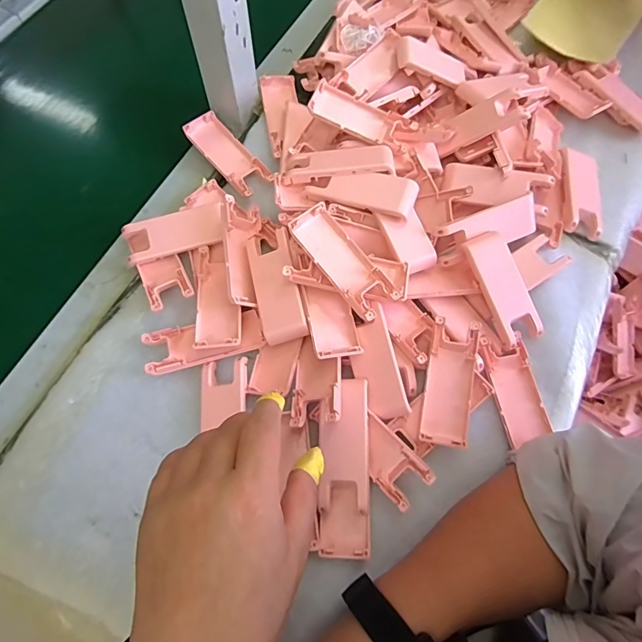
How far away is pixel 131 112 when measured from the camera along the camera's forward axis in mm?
1451

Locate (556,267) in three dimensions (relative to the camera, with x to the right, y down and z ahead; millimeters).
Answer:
(214, -49, 395)

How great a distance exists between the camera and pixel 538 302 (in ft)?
1.276

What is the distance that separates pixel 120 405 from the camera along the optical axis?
0.364 metres

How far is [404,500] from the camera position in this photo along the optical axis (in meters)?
0.335

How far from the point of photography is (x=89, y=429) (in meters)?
0.355

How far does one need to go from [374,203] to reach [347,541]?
0.926 ft

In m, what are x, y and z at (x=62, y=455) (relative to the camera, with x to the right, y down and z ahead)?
(-0.205, 0.107, 0.346)

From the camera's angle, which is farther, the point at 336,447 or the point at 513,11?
the point at 513,11

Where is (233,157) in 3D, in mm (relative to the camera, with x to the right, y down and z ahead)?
(-90, -168, 447)

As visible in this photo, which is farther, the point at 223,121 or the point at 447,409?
the point at 223,121

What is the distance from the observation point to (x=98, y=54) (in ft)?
4.222

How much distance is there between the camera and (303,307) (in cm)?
36.5

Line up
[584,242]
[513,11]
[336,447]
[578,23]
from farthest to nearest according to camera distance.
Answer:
[513,11], [578,23], [584,242], [336,447]

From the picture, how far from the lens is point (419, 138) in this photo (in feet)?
1.399

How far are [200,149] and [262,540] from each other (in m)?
0.384

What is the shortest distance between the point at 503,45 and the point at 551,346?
0.357 meters

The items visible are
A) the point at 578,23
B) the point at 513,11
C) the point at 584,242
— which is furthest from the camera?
the point at 513,11

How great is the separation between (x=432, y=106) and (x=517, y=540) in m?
0.425

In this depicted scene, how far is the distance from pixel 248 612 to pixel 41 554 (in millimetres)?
232

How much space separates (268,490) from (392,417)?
0.178m

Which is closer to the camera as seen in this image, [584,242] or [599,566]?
[599,566]

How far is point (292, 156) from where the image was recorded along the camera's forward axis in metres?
0.427
